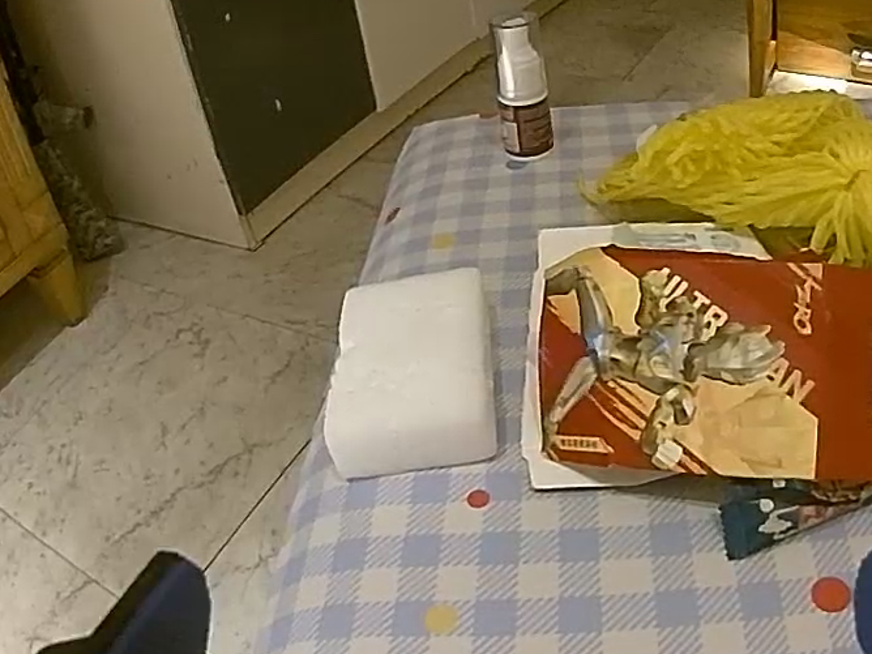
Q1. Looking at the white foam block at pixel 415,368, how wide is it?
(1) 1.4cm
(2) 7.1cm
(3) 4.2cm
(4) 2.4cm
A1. (2) 7.1cm

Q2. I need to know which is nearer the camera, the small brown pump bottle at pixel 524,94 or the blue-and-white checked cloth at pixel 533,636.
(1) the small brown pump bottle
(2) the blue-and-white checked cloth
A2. (2) the blue-and-white checked cloth

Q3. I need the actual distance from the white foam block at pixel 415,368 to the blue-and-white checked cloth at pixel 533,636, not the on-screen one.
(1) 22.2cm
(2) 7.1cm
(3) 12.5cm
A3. (3) 12.5cm

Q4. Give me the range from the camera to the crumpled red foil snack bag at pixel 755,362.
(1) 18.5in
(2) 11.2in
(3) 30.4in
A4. (2) 11.2in

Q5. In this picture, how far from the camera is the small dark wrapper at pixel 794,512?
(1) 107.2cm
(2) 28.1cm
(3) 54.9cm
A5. (2) 28.1cm

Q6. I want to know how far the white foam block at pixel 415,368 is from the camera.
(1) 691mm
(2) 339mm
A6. (2) 339mm

